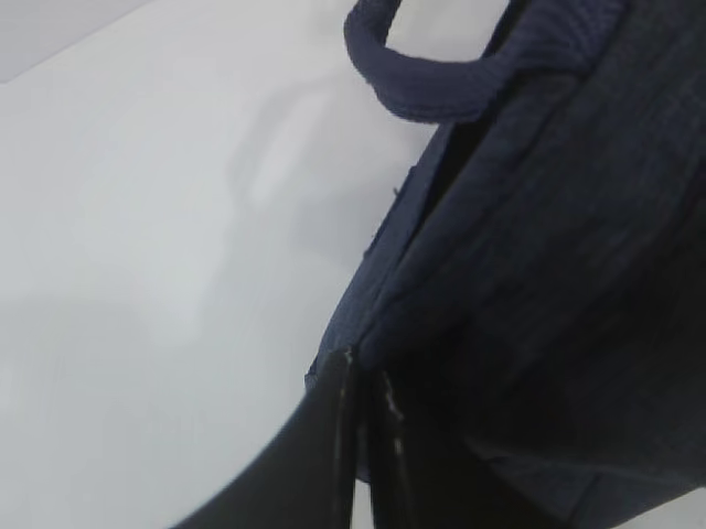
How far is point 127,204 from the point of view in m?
0.306

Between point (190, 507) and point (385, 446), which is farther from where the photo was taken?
point (190, 507)

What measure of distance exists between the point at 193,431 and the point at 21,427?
0.084 m

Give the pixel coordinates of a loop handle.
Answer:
[441, 89]

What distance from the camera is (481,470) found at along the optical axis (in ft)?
0.259

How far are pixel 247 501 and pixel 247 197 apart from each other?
23.2 centimetres

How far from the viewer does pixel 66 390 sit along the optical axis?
253 mm

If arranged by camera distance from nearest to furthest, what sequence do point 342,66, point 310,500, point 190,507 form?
point 310,500
point 190,507
point 342,66

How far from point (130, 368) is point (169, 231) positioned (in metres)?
0.074

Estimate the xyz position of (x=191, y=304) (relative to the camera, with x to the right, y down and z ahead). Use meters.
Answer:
(-0.078, 0.028, 0.263)

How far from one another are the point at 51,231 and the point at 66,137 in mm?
74

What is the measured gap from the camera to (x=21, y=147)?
13.83 inches

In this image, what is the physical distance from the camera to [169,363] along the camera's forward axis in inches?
9.82

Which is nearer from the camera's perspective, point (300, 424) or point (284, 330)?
point (300, 424)

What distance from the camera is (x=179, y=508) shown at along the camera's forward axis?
0.215 meters

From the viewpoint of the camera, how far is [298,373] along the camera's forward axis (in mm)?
233

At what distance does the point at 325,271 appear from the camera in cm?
25.6

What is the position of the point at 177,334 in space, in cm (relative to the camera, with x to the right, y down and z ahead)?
(-8.3, 4.1, 25.6)
